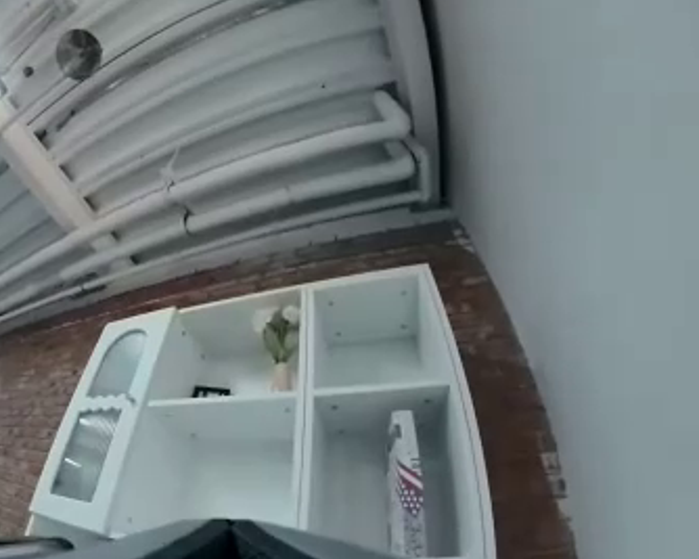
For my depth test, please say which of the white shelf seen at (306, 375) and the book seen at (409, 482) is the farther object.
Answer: white shelf
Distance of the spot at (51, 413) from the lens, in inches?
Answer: 38.1
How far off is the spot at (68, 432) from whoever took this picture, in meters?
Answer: 0.552
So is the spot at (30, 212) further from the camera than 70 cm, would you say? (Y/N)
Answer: Y
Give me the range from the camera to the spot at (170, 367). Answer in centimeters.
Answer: 76.3
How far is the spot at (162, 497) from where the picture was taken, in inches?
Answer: 22.1
